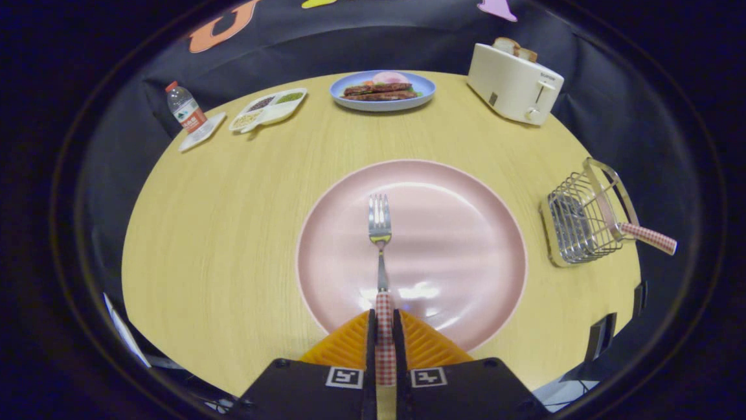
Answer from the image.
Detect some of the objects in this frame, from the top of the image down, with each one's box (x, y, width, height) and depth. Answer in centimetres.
1. blue oval plate: [330, 70, 106, 41], 33.2 cm
2. white divided dish: [229, 88, 78, 46], 28.9 cm
3. pink plate: [296, 160, 231, 191], 17.9 cm

